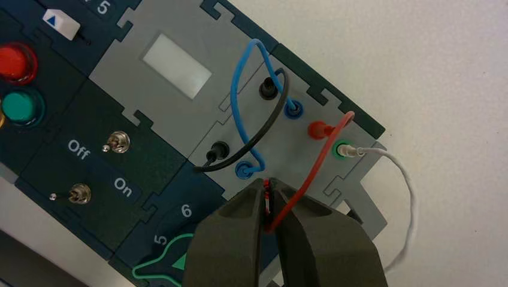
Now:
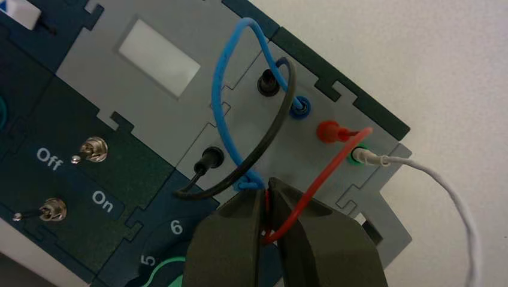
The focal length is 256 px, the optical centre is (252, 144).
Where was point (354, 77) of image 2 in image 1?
[343, 87]
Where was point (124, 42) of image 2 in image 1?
[148, 52]
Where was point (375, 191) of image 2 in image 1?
[356, 181]
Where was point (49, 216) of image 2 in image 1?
[76, 198]
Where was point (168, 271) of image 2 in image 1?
[178, 246]
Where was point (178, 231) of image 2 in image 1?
[187, 214]
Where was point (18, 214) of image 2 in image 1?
[54, 195]
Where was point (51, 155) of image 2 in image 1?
[81, 146]
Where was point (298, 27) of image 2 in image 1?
[294, 42]
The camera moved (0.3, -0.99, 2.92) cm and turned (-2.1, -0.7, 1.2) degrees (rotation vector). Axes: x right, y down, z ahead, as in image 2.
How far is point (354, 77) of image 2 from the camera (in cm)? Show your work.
Match in image 1: (343, 87)
Lens distortion: small
Without the rotation = (343, 87) rotated by (2.1, 0.7, -1.2) degrees = (346, 75)
Parallax in x = 346 - 354 = -8 px, too small to triangulate
Depth ~ 22.9 cm
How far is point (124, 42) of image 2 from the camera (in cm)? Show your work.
Match in image 1: (148, 52)
Lens distortion: small
Without the rotation = (148, 52) rotated by (2.1, 0.7, -1.2) degrees = (148, 44)
Parallax in x = 148 - 124 = 24 px
Pixels from centre = 148 - 252 = -104 px
Depth = (focal length * move right - pixels from centre * move ahead) / parallax = (256 * 0.3 - (-104) * 2.92) / 24 = (76.8 - (-303.68)) / 24 = 380.48 / 24 = 15.9 cm
